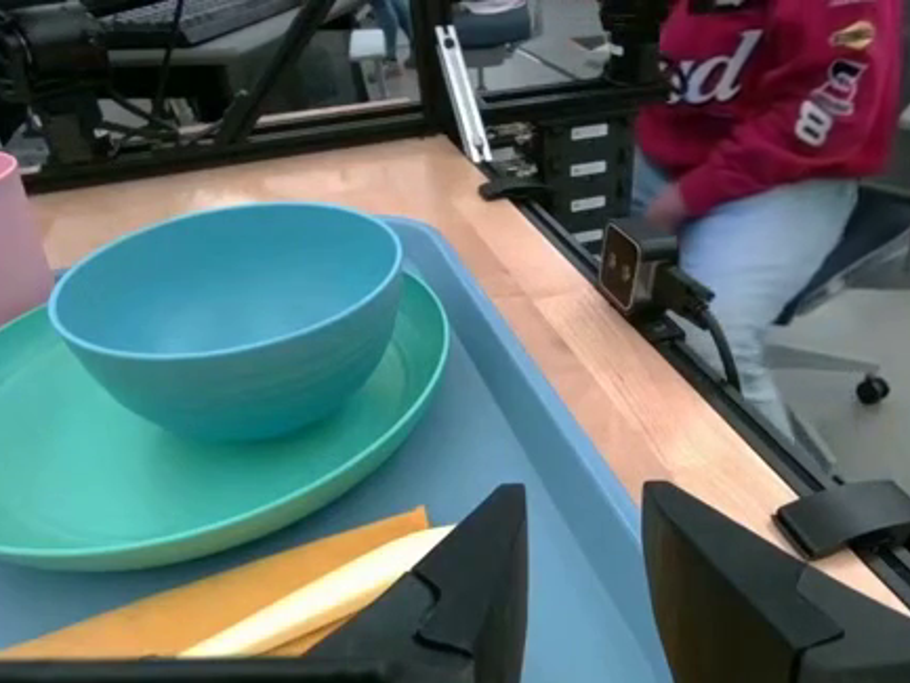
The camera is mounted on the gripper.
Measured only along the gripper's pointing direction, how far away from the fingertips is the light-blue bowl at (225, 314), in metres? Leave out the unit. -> 0.258
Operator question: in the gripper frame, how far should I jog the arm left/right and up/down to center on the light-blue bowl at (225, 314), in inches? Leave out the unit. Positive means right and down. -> (-6.5, 1.3)
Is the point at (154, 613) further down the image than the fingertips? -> yes
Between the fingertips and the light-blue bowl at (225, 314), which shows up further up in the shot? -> the light-blue bowl at (225, 314)
